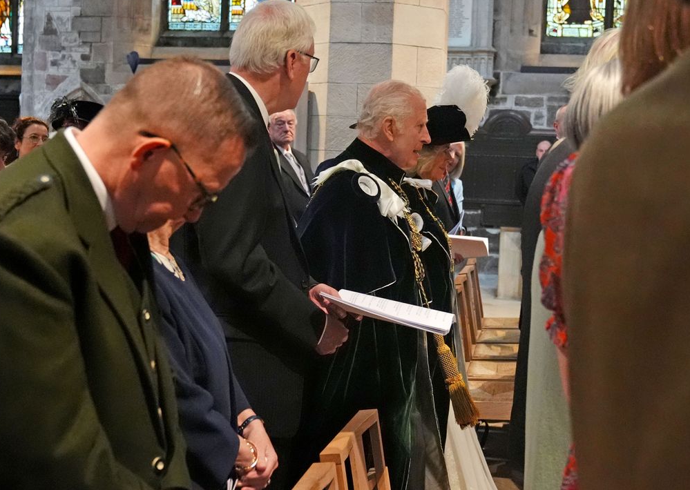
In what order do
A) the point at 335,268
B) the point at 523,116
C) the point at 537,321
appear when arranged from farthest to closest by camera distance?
the point at 523,116
the point at 335,268
the point at 537,321

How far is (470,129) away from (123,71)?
852 centimetres

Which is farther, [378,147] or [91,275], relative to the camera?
[378,147]

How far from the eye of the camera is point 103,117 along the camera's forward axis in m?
1.48

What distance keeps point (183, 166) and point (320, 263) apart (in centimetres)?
171

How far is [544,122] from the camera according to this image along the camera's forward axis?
1188cm

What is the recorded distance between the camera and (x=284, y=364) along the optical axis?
272 cm

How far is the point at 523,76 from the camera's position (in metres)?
11.9

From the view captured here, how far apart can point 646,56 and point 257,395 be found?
6.68 ft

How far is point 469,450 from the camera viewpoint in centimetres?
393

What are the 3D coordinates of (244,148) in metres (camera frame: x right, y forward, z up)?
(-0.16, 1.58, 0.15)

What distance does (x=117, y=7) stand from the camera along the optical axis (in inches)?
471

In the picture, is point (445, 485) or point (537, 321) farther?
point (445, 485)

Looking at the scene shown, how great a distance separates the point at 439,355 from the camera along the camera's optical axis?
3.42m

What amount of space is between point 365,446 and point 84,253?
2185 mm

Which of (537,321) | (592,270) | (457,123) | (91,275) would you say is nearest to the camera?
(592,270)

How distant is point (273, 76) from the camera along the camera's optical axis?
9.03 ft

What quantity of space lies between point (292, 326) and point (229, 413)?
54cm

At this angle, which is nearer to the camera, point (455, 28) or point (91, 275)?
point (91, 275)

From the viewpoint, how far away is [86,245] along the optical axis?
4.52 ft

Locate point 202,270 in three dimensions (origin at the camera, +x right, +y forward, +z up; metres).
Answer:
(-0.36, 2.55, -0.07)

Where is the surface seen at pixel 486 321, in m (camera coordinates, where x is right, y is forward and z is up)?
(0.95, 6.66, -0.51)

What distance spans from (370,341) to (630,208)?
8.55 feet
